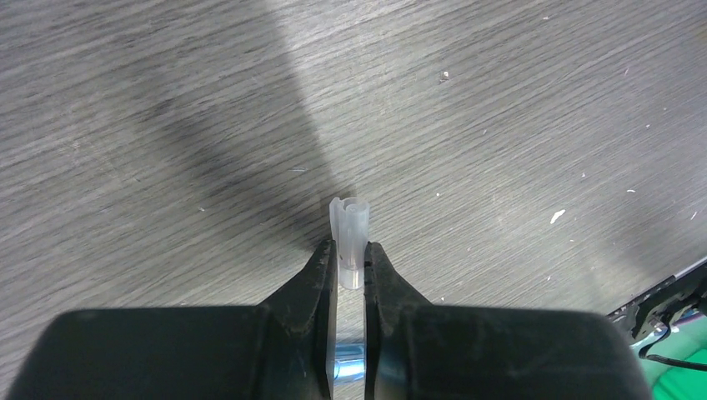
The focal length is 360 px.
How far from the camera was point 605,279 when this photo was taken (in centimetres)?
29.5

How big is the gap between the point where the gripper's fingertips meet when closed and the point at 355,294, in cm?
3.6

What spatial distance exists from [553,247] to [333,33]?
7.78 inches

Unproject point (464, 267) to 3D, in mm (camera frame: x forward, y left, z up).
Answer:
(199, -62, -36)

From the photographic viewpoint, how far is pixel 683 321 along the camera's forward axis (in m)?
0.449

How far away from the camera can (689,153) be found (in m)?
0.233

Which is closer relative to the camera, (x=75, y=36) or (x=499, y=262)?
(x=75, y=36)

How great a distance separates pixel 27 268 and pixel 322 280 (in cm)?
8.9

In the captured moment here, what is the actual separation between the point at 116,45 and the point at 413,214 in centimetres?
12.0

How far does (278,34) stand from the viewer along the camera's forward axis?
0.098 m

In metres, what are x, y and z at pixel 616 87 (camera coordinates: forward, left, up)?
(0.168, -0.124, 0.054)

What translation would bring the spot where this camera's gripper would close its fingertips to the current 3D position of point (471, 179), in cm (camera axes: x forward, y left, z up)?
(1.3, -5.6, 2.8)

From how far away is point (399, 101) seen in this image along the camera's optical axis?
0.125 meters

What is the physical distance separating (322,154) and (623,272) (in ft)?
1.007

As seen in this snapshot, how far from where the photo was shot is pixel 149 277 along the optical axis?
124 millimetres

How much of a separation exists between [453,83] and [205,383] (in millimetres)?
126

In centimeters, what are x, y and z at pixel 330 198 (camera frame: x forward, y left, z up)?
(13.7, 0.9, 0.1)

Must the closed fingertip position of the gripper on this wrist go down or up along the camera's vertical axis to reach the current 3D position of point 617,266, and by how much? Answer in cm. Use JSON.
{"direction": "down", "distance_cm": 3.4}

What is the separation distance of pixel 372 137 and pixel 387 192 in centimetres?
2.6

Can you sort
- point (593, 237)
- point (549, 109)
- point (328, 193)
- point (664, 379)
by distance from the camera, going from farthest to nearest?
point (664, 379) → point (593, 237) → point (549, 109) → point (328, 193)

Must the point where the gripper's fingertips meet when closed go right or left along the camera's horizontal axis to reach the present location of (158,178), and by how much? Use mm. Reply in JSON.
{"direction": "left", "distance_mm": 56}

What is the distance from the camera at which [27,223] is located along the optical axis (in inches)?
3.89

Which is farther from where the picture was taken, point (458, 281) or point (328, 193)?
point (458, 281)

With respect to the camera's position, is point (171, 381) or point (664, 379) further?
point (664, 379)

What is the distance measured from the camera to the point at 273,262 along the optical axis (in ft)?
0.466

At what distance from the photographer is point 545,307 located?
27.2 cm

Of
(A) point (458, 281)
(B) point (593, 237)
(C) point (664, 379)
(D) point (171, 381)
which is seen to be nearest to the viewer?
(D) point (171, 381)
